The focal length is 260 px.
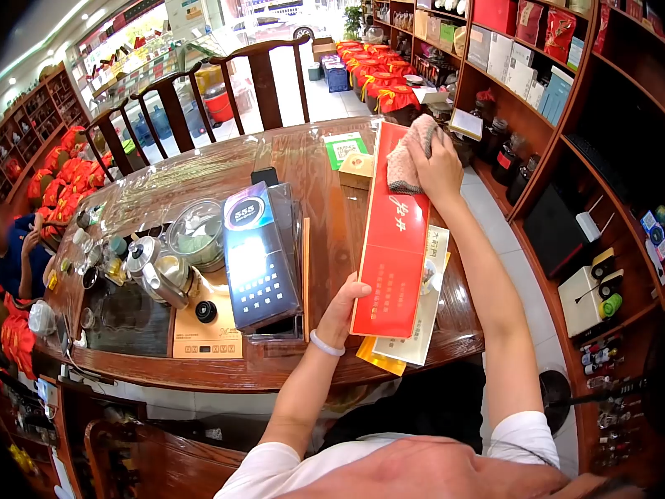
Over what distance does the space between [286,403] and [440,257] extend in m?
0.376

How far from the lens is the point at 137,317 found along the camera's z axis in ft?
1.797

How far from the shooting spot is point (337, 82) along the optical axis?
219.4cm

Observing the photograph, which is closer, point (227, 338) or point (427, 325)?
point (427, 325)

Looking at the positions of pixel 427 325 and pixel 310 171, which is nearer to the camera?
pixel 427 325

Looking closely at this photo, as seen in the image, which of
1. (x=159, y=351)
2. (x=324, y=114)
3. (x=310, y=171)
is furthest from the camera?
(x=324, y=114)

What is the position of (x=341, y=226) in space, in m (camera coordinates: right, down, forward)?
(0.020, -0.054, 0.590)

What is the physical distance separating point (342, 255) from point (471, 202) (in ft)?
5.114

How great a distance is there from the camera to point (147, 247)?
1.534 ft

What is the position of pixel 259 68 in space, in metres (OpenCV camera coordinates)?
(-0.359, -0.863, 0.962)

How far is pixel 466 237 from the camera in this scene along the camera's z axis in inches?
12.55

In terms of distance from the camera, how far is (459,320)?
17.69 inches

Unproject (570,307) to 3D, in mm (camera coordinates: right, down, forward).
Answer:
(1216, 303, 852)

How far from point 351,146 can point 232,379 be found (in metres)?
0.700

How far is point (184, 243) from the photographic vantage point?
0.532 m

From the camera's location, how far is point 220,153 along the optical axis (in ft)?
2.650

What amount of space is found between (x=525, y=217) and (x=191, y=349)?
1.673m

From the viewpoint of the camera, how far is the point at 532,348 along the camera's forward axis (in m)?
0.237

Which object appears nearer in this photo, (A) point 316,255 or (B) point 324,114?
(A) point 316,255

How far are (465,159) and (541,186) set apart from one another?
2.079 ft

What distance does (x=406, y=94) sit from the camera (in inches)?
59.59

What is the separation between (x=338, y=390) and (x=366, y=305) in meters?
0.699

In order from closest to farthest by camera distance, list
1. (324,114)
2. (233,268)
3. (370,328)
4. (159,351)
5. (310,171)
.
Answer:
(370,328)
(233,268)
(159,351)
(310,171)
(324,114)
